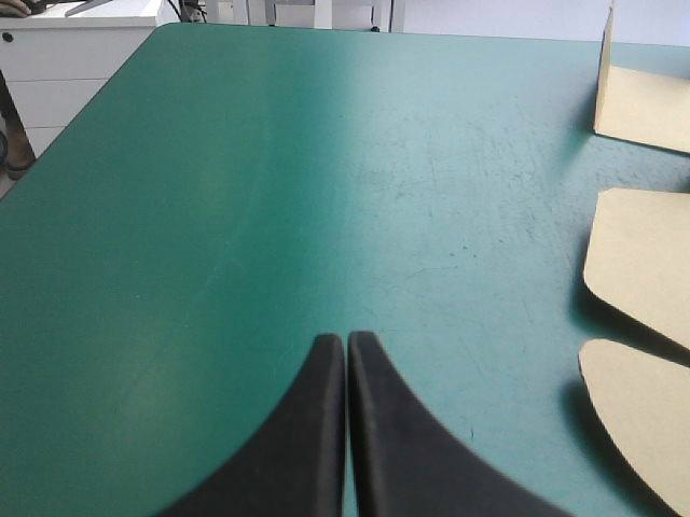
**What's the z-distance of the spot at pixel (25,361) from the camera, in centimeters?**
32.0 centimeters

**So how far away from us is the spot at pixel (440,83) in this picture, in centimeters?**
61.0 centimeters

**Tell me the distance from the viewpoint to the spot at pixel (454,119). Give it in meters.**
0.549 meters

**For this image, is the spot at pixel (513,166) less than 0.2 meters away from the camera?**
No

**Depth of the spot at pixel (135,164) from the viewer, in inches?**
18.8 inches

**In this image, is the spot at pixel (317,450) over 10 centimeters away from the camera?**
No

